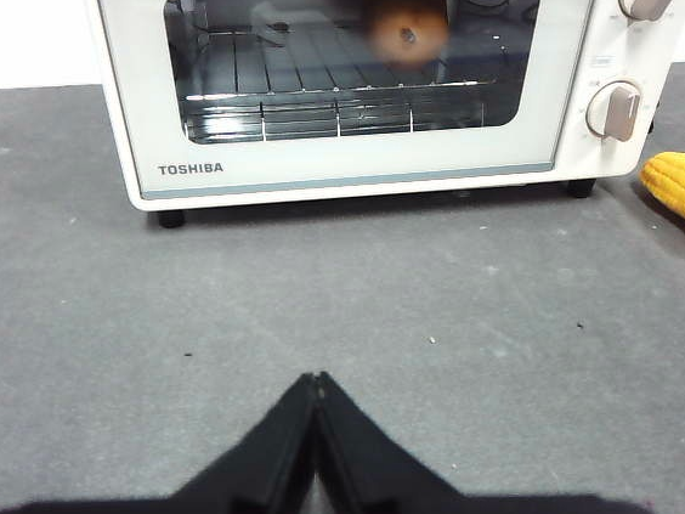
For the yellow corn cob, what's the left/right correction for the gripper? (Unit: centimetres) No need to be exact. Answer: 26 centimetres right.
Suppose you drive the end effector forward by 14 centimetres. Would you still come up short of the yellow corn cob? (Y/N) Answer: Y.
